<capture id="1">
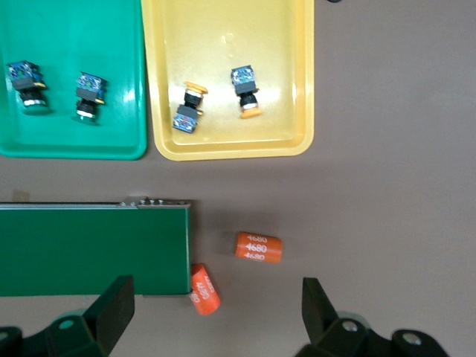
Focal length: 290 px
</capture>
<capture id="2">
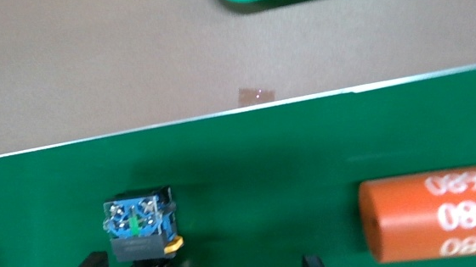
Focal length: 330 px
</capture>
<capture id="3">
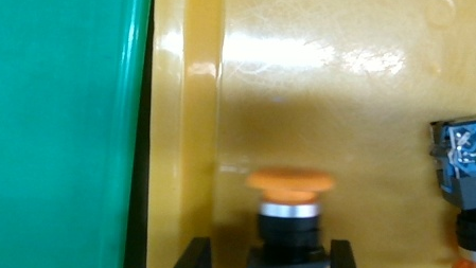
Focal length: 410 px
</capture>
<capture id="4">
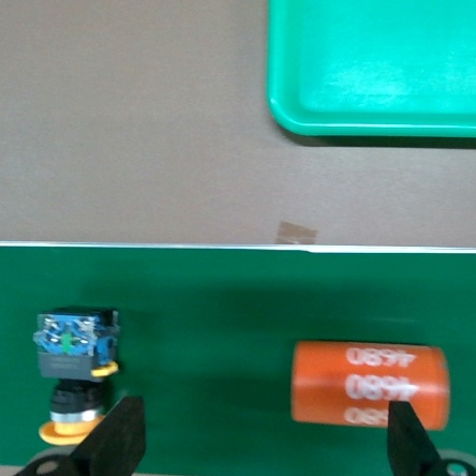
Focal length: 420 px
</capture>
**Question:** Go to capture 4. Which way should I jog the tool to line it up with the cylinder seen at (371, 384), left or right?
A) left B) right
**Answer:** B

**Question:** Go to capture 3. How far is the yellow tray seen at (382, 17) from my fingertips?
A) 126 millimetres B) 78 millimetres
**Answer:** A

